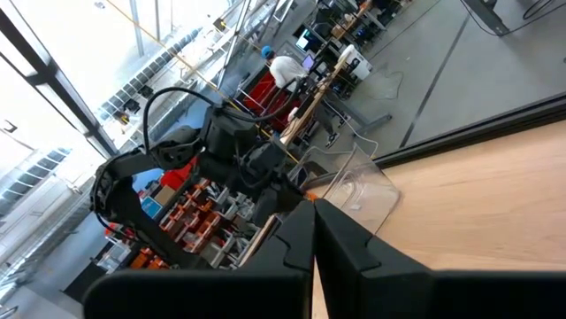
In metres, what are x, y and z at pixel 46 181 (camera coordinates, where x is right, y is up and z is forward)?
(-2.970, -0.248, 3.542)

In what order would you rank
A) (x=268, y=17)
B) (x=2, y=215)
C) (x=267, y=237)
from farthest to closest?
(x=268, y=17) → (x=2, y=215) → (x=267, y=237)

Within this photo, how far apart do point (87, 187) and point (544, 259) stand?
15.742ft

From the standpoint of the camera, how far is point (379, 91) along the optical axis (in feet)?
12.714

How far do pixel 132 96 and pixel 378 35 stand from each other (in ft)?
12.396

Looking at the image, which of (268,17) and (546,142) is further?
(268,17)

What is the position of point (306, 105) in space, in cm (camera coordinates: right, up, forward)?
(22.2, 55.2, 287.0)

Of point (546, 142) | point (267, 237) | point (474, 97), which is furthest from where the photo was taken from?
point (474, 97)

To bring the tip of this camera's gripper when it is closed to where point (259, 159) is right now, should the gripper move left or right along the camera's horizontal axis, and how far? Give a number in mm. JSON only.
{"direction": "left", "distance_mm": 50}

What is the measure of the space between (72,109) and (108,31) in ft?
3.836

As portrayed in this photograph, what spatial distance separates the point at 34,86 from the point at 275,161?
7.506 ft

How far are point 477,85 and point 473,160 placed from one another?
7.240 feet

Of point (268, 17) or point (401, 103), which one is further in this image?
point (268, 17)

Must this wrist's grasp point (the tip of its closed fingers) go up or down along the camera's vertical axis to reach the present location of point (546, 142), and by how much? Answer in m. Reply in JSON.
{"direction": "up", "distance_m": 0.038}

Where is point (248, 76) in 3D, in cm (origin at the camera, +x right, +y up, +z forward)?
(-58.2, 135.7, 460.5)

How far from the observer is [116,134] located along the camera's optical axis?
3858 millimetres

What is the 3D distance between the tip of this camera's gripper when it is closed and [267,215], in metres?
0.333

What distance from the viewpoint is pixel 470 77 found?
7.432ft

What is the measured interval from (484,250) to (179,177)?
228.1 centimetres

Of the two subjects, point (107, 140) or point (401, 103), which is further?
point (107, 140)

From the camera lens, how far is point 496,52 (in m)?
2.201

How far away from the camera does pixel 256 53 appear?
4.612m

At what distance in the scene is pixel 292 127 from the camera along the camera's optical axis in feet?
9.088

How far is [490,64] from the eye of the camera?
2159 mm

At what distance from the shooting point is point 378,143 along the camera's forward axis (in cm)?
284.5

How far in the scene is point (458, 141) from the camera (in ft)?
1.313

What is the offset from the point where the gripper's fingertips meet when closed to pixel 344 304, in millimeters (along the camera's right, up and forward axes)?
(4, -16, -40)
